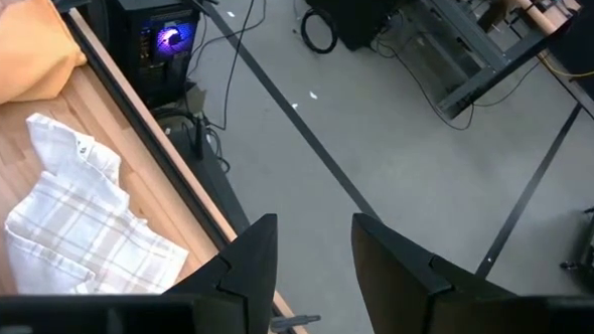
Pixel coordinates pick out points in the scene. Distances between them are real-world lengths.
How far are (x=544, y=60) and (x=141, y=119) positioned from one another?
501.6 centimetres

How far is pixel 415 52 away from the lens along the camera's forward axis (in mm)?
2802

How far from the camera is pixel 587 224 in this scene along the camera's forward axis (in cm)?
293.8

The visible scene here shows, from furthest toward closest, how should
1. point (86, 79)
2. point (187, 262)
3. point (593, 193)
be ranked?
1. point (593, 193)
2. point (86, 79)
3. point (187, 262)

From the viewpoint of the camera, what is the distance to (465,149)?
2.60m

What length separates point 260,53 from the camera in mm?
2046

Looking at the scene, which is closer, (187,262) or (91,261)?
(91,261)

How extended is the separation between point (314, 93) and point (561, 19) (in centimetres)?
152.6

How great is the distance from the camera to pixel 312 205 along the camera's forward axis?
67.84 inches

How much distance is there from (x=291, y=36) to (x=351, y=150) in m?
0.90

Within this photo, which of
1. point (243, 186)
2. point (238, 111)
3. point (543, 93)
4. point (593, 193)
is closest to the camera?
point (243, 186)

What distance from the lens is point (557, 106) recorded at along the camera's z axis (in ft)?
12.42

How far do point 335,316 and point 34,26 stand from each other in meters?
1.48

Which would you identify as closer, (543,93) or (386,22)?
(386,22)

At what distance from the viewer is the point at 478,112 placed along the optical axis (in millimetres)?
2931

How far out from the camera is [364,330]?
1548 millimetres

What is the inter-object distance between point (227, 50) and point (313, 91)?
58.5 cm

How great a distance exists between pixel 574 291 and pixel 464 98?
1.64 m

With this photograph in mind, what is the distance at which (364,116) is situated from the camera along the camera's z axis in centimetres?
223.0

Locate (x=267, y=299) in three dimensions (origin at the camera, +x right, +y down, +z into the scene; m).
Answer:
(-0.008, 0.034, 0.083)

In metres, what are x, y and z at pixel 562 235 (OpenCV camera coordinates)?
(2.151, 0.560, 2.690)

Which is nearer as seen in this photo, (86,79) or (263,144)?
(86,79)

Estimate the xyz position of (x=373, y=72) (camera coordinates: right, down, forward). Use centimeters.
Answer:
(56.8, -70.5, 248.5)
